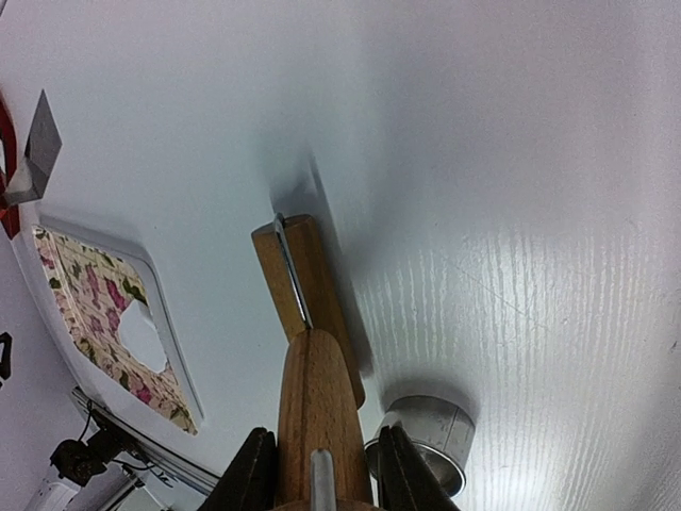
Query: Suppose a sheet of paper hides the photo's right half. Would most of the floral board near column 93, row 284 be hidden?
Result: No.
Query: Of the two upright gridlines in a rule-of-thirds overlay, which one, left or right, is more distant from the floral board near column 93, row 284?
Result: Right.
